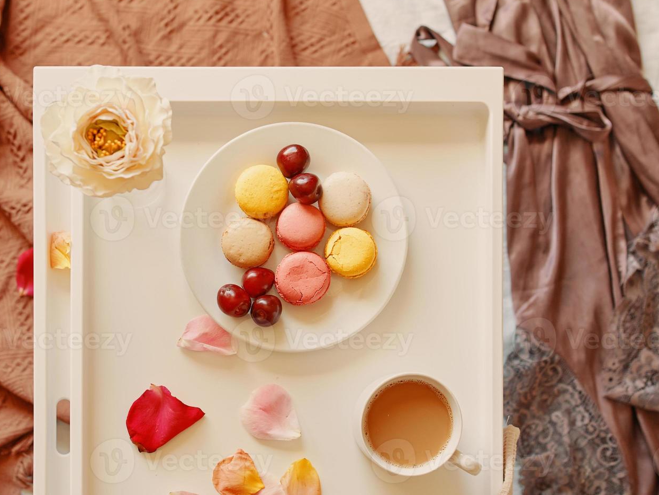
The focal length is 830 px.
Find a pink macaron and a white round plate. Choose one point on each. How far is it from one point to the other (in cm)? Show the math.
Pink macaron: at (302, 277), depth ≈ 70.7 cm
White round plate: at (342, 290), depth ≈ 72.6 cm
Offset in the image plane ≈ 3.7 cm
Depth offset = 72.6 - 70.7 = 1.9 cm
Total distance = √(offset in the image plane² + depth offset²) = √(3.7² + 1.9²) = 4.2 cm
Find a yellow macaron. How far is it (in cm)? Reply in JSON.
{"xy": [261, 191], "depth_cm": 71.2}
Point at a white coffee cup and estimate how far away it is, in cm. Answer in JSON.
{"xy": [402, 446], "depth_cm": 70.6}
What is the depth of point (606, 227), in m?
0.952
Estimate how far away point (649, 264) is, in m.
0.945
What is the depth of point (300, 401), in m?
0.736
